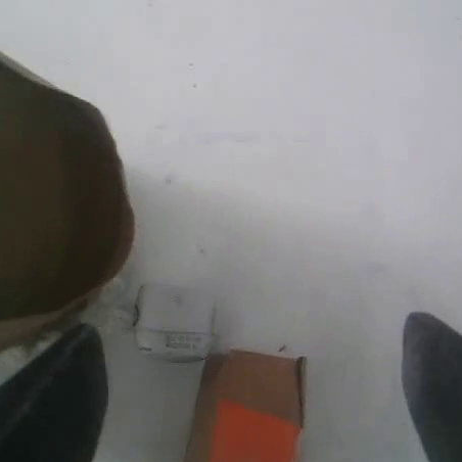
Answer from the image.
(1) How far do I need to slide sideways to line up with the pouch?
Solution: Maybe 0.4 cm to the right.
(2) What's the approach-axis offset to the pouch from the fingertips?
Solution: It's 10.9 cm.
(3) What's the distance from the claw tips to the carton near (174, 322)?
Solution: Looks like 19.4 cm.
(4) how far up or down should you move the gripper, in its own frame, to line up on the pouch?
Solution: Estimate: 12.0 cm down.
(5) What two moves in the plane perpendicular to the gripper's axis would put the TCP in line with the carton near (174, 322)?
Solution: Go 4.2 cm to the left and 9.0 cm down.
